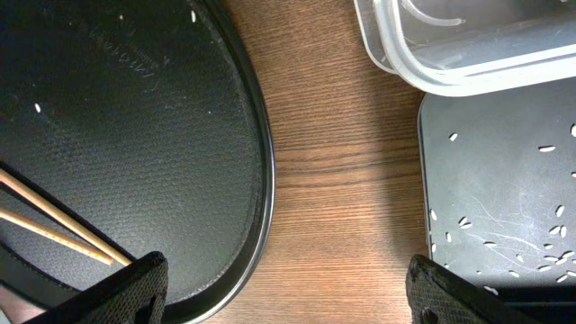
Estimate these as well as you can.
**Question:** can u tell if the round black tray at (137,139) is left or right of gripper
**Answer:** left

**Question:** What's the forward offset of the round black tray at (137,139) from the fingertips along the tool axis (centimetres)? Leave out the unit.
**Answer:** 13.6

